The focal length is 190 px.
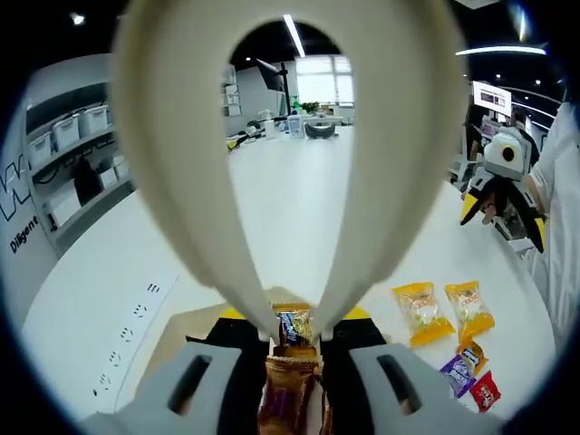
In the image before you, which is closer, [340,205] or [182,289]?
[182,289]

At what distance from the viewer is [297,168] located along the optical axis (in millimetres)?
546

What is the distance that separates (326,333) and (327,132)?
3.349 ft

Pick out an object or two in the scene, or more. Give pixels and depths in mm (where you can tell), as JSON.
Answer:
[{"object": "purple sweet", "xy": [457, 367]}, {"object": "brown packet", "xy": [287, 391]}, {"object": "white table", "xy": [290, 199], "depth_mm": 379}, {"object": "tray", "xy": [173, 340], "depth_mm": 119}, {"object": "red sweet", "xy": [485, 391]}, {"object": "candy bar", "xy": [294, 326]}]

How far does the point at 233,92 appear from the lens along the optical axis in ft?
10.713

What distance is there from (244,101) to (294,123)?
3.487m

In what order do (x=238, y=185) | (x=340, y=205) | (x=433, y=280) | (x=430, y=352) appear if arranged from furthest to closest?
1. (x=238, y=185)
2. (x=340, y=205)
3. (x=433, y=280)
4. (x=430, y=352)

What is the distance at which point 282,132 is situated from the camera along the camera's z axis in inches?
49.98

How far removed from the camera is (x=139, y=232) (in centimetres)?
32.4

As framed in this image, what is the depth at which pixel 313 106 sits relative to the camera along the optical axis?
3311mm

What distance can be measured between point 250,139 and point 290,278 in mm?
1152

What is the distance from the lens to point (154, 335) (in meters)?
0.139

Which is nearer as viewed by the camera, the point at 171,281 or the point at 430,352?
the point at 430,352

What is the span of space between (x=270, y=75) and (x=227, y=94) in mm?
2359

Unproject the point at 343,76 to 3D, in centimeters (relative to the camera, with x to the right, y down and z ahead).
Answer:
(127.0, -359.1, 381.4)

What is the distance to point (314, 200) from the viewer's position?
0.368m

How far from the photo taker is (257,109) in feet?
11.937

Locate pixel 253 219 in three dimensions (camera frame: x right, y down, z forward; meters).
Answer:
(-0.071, 0.005, 0.327)
